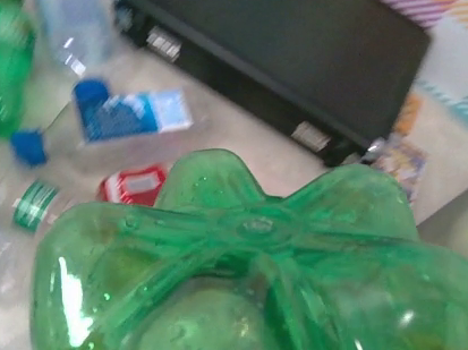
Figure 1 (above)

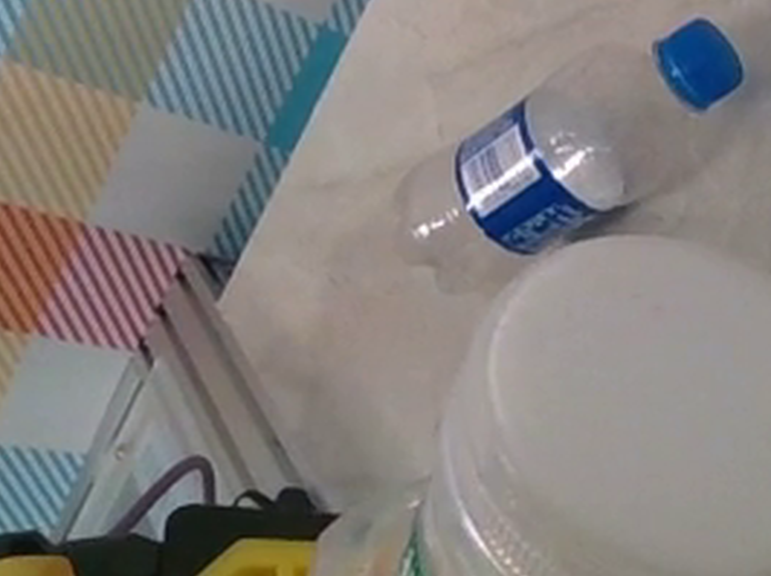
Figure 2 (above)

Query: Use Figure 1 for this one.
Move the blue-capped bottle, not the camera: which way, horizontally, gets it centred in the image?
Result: right
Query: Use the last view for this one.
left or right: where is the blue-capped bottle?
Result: right
